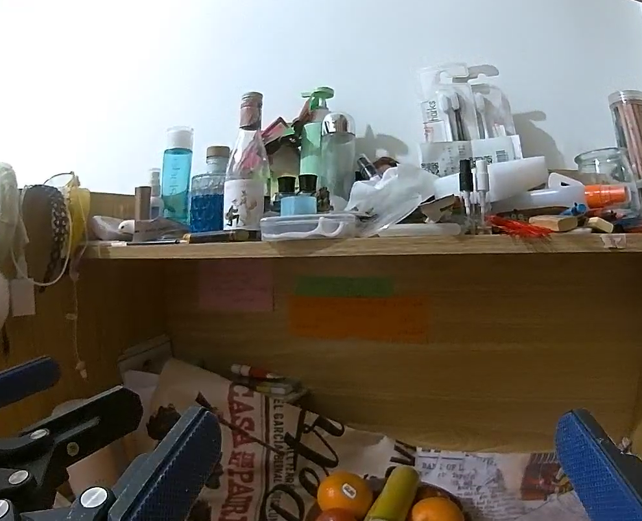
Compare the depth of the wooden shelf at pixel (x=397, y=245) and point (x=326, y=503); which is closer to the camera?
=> The wooden shelf at pixel (x=397, y=245)
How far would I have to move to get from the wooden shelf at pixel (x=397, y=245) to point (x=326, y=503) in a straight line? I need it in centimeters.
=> 30.7 cm
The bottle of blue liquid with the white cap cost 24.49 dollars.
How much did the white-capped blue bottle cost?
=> 24.49 dollars
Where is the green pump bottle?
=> The green pump bottle is on the wooden shelf.
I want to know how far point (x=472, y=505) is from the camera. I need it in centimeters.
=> 43.2 cm
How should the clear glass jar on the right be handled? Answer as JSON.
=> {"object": "clear glass jar", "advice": "Grip it gently and move it slowly so it doesn't knock against the items around it."}
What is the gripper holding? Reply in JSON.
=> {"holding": null}
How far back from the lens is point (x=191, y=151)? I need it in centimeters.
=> 56.1 cm
